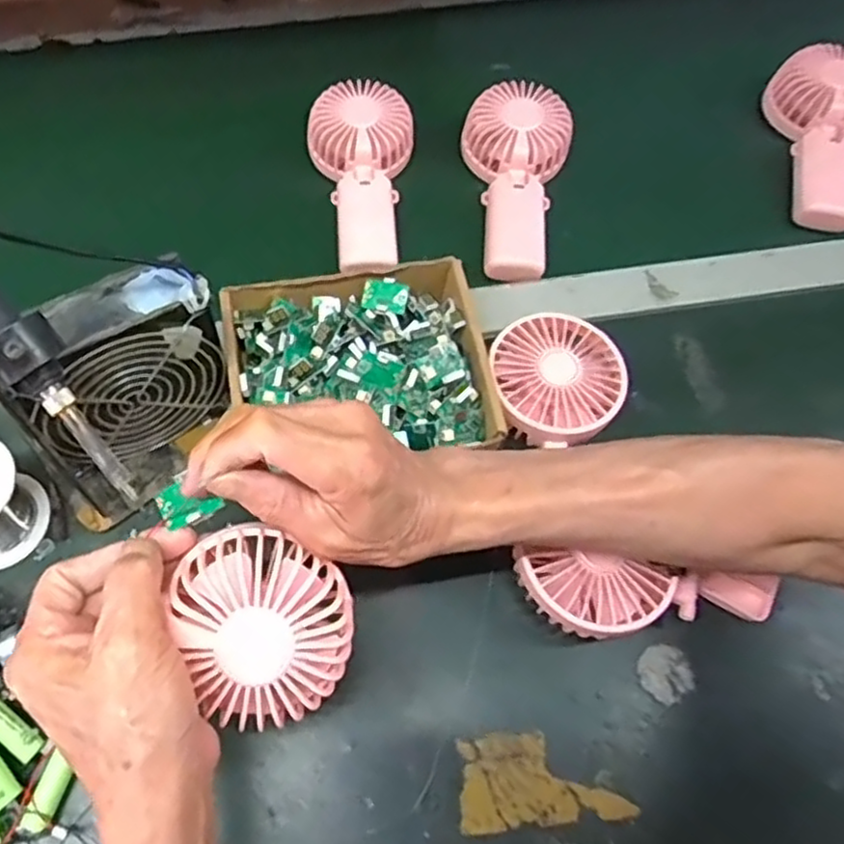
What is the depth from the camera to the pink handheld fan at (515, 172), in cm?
58.2
